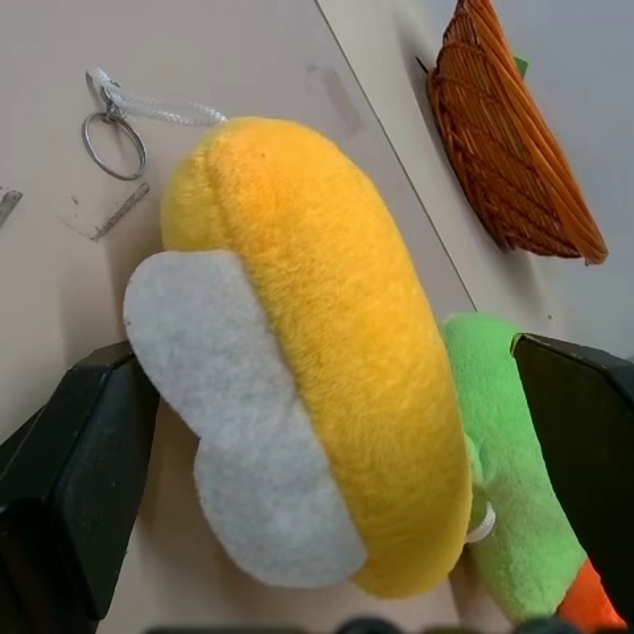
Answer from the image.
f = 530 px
Input: Do you think the green plush or the yellow toy is closer to the camera? Reply in plain English.
Output: The yellow toy is in front.
Input: Estimate the actual length of the yellow toy. Reply in plain English.
Output: 9.4 centimetres.
